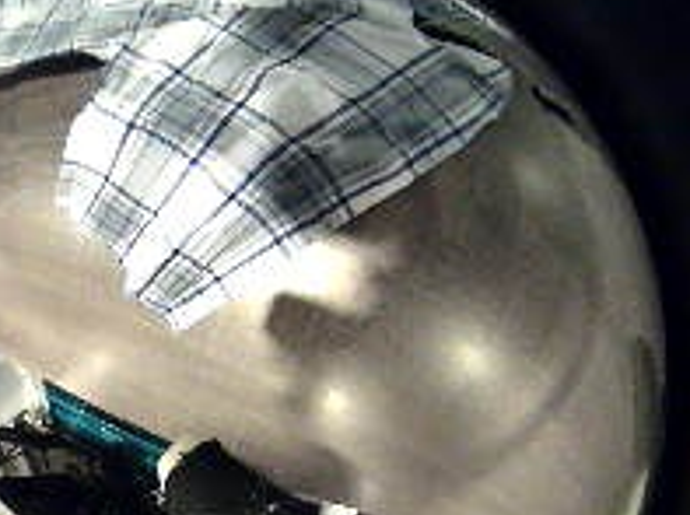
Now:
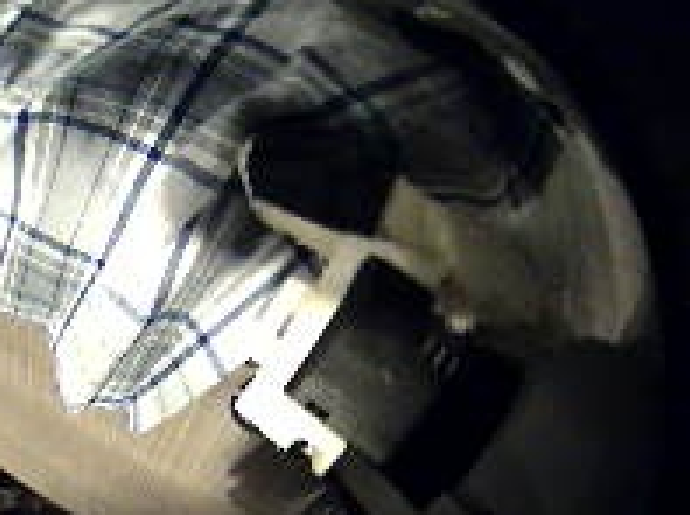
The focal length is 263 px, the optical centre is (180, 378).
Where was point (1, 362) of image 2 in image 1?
[88, 283]
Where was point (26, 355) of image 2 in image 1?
[109, 272]
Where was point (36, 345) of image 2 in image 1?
[118, 262]
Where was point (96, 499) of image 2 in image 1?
[153, 390]
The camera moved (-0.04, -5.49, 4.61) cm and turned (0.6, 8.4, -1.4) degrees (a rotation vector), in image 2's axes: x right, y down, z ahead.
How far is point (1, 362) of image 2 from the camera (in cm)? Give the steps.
Same point in image 1: (88, 283)
Lens distortion: too large to triangulate
Depth by eye ≈ 10.6 cm
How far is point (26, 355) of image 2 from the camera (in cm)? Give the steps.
Same point in image 1: (109, 272)
Lens distortion: too large to triangulate
Depth by eye ≈ 9.8 cm
